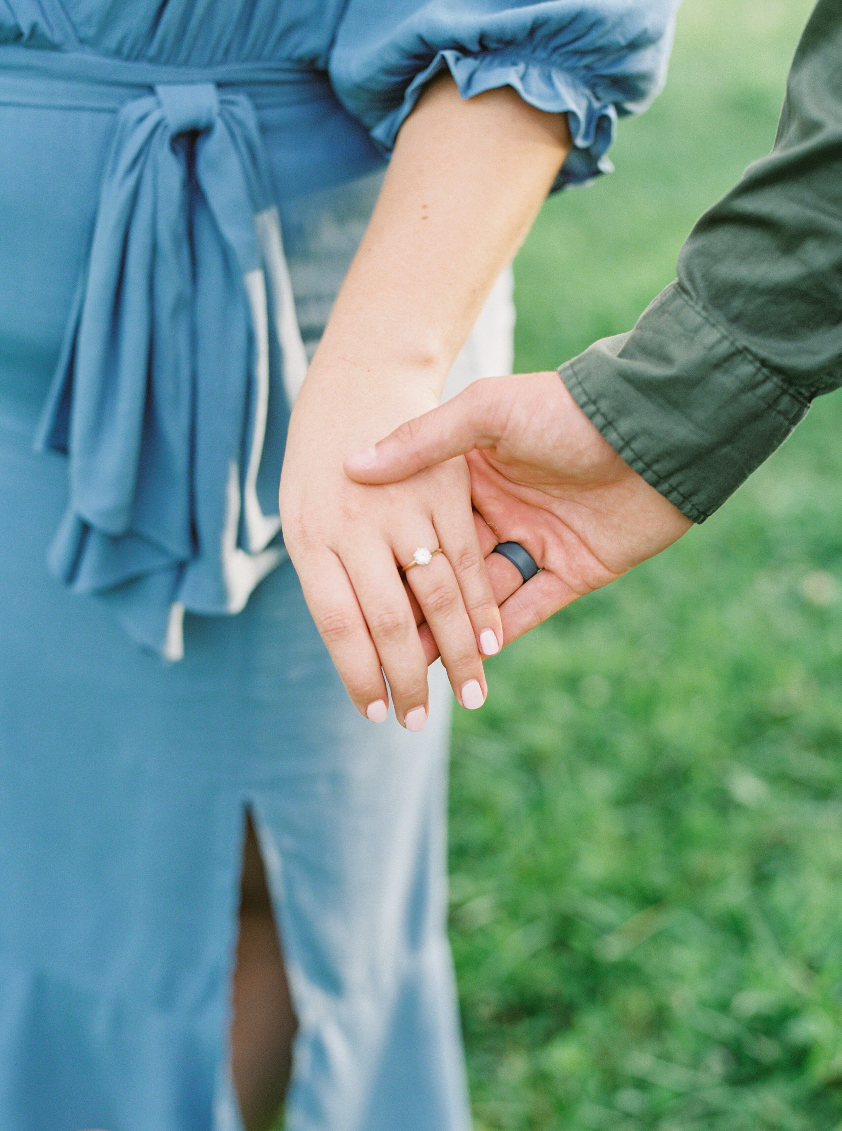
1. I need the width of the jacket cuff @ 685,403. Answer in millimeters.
89
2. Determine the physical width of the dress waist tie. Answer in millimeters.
118
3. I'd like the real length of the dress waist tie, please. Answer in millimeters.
279
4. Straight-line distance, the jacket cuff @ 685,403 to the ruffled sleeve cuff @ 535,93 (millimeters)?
162
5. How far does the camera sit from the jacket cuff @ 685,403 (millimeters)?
720
